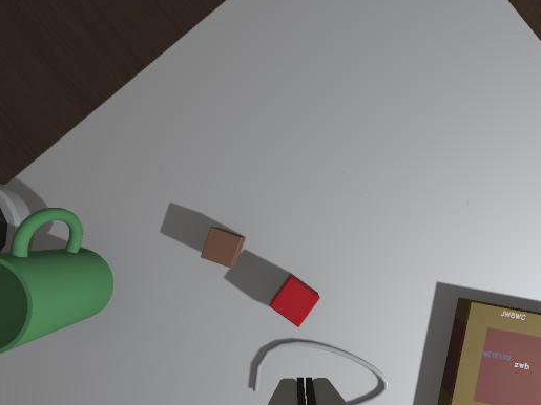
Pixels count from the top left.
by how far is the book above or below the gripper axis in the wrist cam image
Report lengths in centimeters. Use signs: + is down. 8.7
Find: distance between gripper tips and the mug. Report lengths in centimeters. 21.3
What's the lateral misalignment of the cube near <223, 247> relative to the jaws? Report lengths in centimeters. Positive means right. -6.3
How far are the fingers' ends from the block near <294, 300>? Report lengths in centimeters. 17.4
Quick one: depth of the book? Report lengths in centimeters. 31.5
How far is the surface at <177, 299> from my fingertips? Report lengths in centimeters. 23.5
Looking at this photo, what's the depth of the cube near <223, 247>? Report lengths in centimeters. 30.8
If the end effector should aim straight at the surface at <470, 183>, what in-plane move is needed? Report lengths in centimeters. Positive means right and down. [16.4, -11.0]
